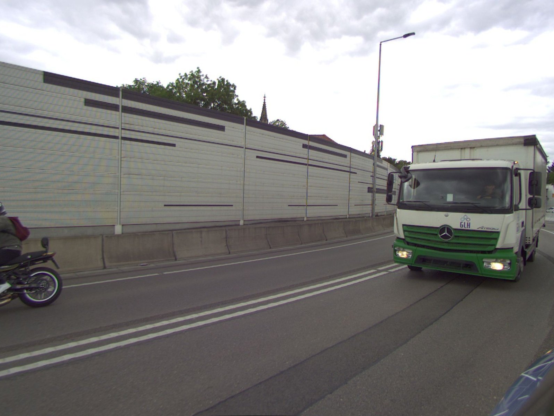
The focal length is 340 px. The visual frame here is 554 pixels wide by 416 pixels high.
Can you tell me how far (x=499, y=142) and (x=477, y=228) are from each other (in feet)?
8.15

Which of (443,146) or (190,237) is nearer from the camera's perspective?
(443,146)

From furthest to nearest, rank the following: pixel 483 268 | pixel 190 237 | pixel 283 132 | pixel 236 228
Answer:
pixel 283 132 > pixel 236 228 > pixel 190 237 > pixel 483 268

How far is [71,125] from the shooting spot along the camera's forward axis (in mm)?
9221

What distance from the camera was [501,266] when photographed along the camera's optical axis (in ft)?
22.4

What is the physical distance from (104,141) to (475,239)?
9.69 meters

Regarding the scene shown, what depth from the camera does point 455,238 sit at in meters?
7.17

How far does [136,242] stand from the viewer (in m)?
9.26

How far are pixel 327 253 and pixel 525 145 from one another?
593cm

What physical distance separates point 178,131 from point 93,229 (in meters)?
4.14

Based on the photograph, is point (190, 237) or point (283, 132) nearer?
point (190, 237)

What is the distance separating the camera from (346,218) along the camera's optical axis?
1799 cm

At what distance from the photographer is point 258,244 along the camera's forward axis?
12532mm

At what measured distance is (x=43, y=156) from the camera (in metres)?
8.82

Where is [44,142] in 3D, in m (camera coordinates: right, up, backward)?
(-6.21, 1.68, -8.79)

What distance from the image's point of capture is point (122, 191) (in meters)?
10.3

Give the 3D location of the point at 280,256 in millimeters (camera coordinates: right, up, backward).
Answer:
(103, -1463, -10869)

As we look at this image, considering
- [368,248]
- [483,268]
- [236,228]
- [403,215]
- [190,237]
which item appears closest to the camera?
[483,268]

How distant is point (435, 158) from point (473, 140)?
88 centimetres

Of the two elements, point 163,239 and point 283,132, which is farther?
point 283,132

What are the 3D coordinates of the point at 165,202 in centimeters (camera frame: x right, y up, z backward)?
(-375, 16, -1134)

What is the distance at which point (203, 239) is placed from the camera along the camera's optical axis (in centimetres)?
1086

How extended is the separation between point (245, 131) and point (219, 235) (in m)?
4.61
